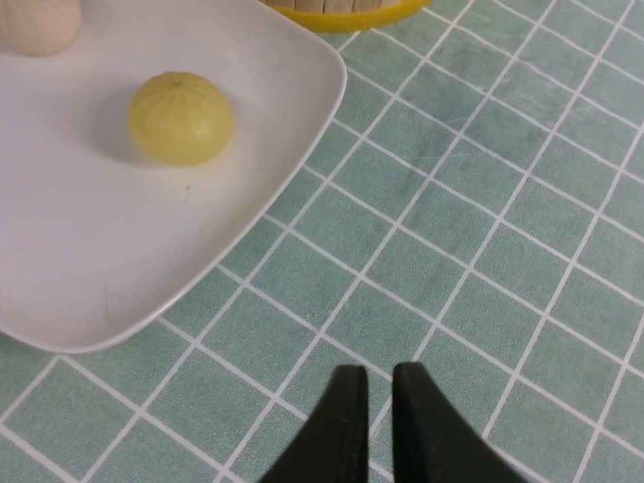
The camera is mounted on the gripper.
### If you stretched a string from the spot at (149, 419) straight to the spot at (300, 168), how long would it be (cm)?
about 16.1 centimetres

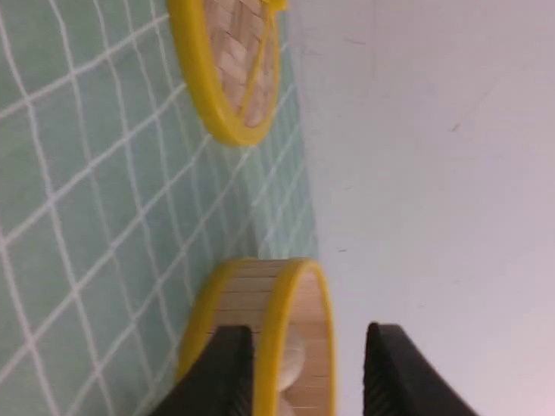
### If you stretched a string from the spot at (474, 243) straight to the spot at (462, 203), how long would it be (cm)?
about 5.5 centimetres

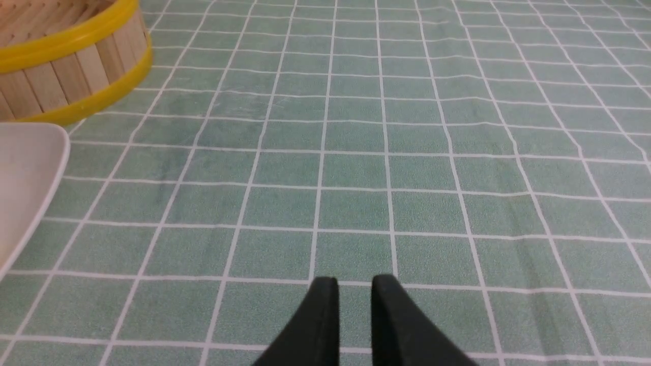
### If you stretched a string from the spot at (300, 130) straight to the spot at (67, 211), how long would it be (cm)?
about 16.9 centimetres

